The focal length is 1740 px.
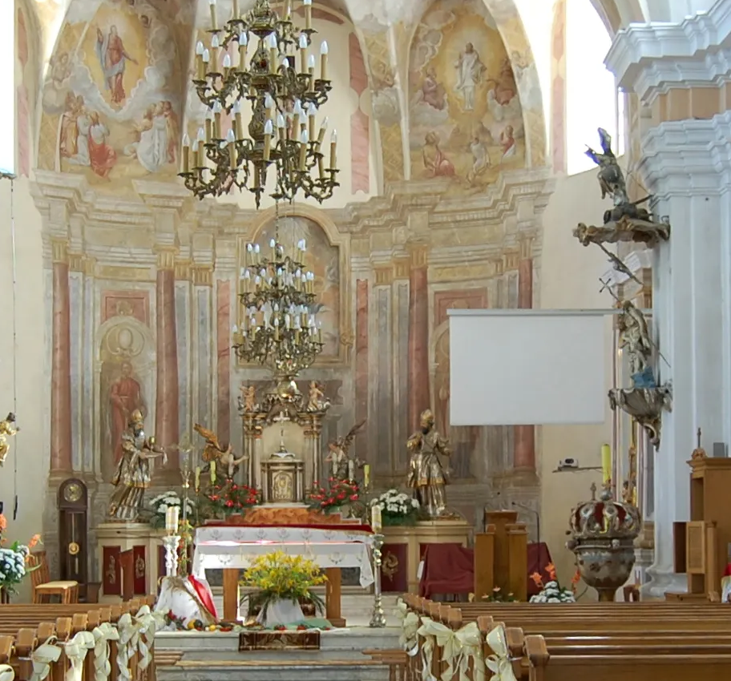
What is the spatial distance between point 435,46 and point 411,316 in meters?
3.84

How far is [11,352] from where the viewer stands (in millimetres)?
23548

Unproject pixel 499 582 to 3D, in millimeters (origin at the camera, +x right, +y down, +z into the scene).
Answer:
(1351, 2442, 17471)

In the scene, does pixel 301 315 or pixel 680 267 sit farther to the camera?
pixel 301 315

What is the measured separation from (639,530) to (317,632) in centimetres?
330

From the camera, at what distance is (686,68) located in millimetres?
17392

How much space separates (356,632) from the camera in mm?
17764

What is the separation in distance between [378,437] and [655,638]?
59.1 ft

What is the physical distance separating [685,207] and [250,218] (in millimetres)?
9736

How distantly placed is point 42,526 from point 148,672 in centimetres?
1191

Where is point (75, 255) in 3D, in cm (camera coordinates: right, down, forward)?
(-409, -119, 2442)

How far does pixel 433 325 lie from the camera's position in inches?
980

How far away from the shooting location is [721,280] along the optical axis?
17.2m

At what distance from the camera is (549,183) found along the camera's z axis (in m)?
23.7

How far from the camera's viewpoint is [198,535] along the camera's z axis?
21.2m

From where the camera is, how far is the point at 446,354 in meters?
24.8

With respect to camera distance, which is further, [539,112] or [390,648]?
[539,112]

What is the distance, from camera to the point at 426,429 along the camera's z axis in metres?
23.6

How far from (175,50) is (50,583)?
28.0 ft

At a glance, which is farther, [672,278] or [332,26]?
[332,26]

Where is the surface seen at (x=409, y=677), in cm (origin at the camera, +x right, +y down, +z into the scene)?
(31, 236, 1210)
